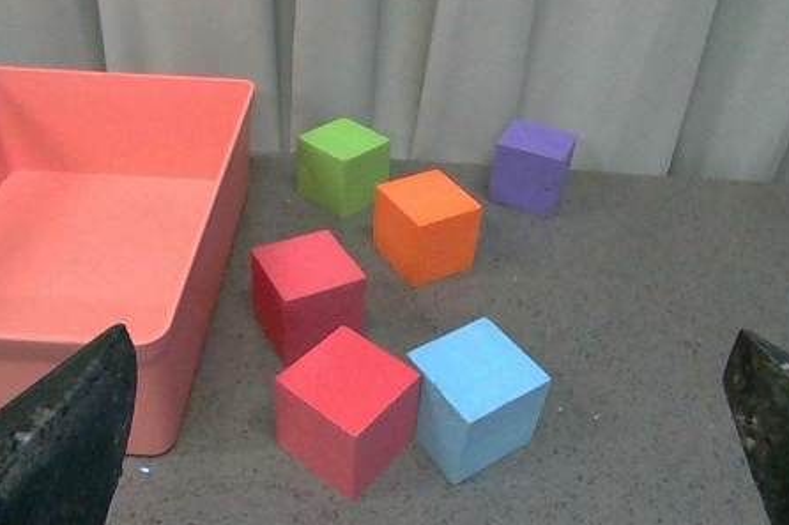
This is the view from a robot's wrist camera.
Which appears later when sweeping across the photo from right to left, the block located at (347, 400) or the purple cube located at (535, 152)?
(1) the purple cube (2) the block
2

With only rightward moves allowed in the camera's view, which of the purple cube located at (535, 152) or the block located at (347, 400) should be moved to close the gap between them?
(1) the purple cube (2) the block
2

